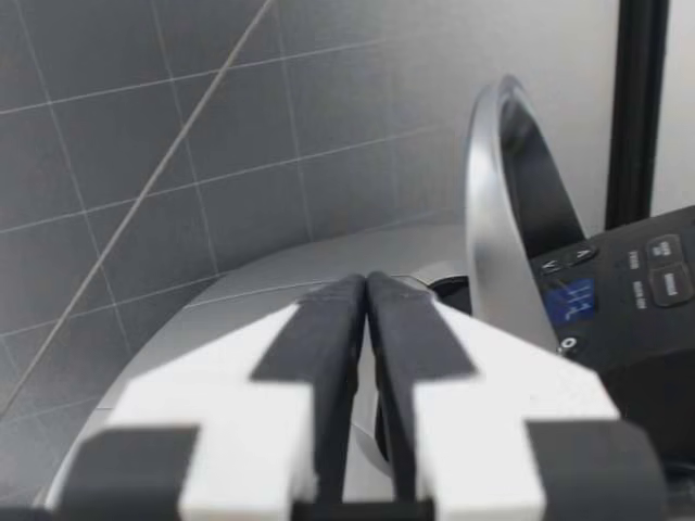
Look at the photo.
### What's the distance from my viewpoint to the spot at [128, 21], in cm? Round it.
Approximately 28 centimetres.

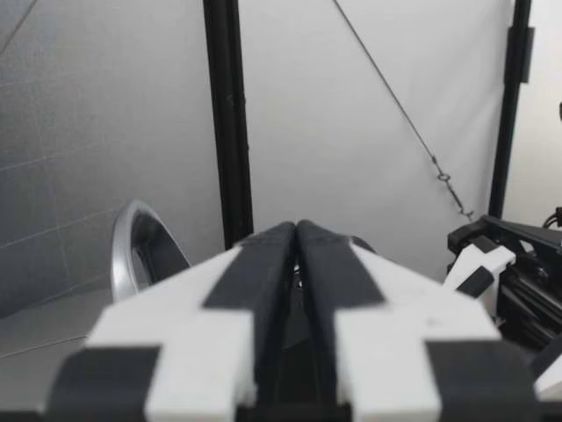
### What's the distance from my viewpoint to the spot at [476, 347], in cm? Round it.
Approximately 6 centimetres.

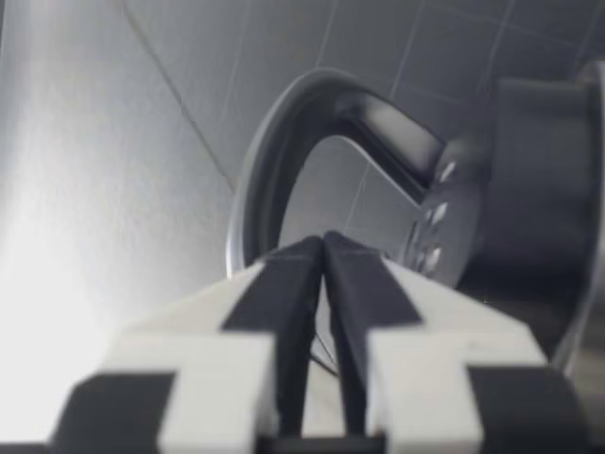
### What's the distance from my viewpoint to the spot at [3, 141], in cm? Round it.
Approximately 39 centimetres.

